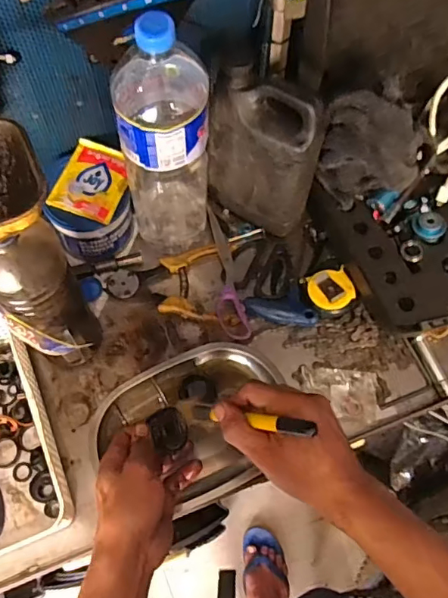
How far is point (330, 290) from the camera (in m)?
0.607
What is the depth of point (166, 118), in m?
0.497
